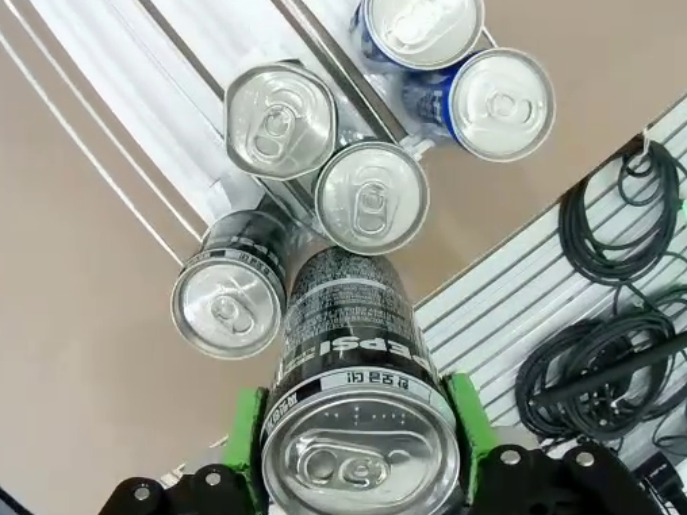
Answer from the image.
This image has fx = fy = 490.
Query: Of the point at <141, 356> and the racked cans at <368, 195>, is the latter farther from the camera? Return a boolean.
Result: false
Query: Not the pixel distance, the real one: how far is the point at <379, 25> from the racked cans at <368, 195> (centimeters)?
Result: 7.5 cm
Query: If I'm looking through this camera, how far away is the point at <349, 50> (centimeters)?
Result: 31.4 cm
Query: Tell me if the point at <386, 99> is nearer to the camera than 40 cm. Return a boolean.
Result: true
